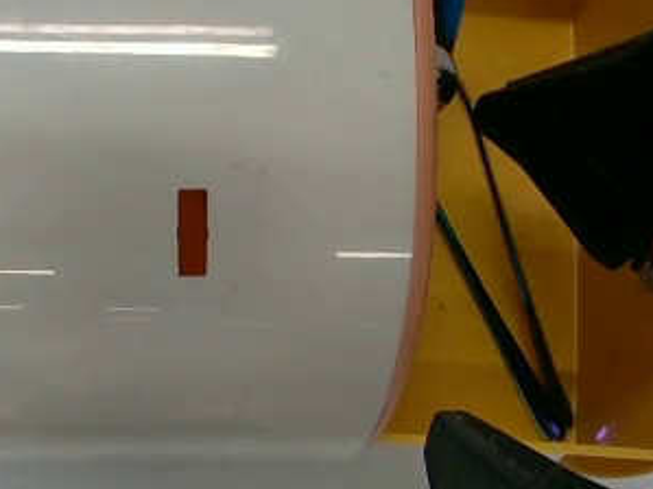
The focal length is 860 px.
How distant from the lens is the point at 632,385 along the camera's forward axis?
1.072 feet

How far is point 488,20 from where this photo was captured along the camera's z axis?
407 mm

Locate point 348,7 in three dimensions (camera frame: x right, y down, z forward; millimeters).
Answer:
(5, -58, 218)

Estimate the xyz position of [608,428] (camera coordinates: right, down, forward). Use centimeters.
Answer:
(10.6, 7.1, 33.6)

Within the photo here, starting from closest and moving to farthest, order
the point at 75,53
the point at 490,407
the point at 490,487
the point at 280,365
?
1. the point at 490,487
2. the point at 75,53
3. the point at 280,365
4. the point at 490,407

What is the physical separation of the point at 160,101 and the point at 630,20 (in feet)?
0.77

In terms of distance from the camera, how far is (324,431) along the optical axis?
24.8cm

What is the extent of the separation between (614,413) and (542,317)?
53 mm

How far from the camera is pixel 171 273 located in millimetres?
212

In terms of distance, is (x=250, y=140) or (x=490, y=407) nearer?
(x=250, y=140)

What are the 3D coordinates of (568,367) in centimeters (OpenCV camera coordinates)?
(9.9, 5.2, 36.6)

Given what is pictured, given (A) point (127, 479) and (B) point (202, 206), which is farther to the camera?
(A) point (127, 479)

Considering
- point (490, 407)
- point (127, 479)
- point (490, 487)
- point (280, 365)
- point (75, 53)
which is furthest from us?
point (127, 479)

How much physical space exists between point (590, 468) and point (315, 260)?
145 mm

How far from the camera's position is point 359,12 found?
218mm

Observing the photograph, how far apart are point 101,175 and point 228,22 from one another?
0.05 meters

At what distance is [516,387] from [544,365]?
15 millimetres

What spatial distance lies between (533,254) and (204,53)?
0.690ft

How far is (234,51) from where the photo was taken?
8.32 inches

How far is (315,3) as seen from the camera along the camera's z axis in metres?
0.22

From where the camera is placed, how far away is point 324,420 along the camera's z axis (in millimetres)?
243

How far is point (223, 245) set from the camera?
214mm

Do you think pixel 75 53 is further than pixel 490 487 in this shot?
Yes
